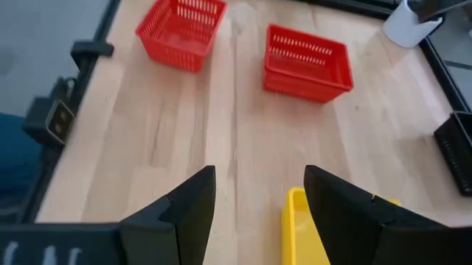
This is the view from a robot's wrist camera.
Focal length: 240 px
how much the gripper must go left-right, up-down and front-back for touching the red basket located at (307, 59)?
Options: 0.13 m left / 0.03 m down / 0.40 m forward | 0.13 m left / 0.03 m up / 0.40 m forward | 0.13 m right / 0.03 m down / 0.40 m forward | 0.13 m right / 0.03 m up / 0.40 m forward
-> 0.13 m right / 0.03 m up / 0.40 m forward
